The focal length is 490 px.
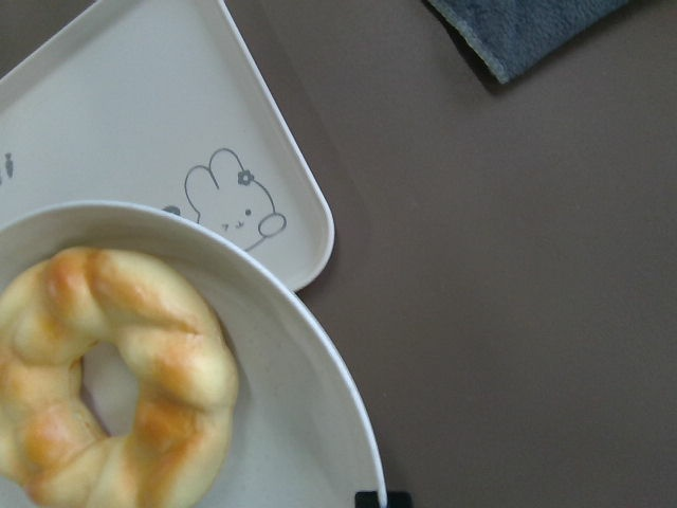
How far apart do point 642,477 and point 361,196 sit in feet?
0.67

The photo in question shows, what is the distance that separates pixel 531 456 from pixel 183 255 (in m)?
0.21

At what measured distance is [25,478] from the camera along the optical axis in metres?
0.17

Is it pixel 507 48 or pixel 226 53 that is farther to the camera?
pixel 226 53

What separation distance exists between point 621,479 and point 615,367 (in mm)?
57

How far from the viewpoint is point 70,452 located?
0.17m

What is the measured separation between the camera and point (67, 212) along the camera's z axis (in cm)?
16.0

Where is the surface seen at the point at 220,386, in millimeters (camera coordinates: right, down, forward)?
(-39, 44, 159)

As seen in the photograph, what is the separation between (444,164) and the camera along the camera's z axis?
26.6 cm

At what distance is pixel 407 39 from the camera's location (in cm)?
27.2

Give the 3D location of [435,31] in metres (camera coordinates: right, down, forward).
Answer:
(0.052, -0.121, 0.268)

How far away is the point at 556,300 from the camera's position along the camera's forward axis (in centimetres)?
25.1

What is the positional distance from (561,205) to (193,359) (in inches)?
7.60

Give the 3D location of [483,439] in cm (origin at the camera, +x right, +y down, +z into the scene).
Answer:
(7.7, 10.0, 26.1)

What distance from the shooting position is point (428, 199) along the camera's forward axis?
0.882 ft

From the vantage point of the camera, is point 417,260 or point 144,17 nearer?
point 417,260

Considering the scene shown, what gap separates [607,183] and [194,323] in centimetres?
20.7

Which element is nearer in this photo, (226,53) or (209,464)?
(209,464)

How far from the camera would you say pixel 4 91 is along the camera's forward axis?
13.15 inches

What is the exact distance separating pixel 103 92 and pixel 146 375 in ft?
0.78

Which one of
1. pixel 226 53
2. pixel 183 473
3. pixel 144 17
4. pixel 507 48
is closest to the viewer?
pixel 183 473

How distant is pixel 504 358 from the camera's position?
258 mm

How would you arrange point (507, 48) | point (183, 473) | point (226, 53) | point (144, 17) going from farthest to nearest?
point (144, 17), point (226, 53), point (507, 48), point (183, 473)
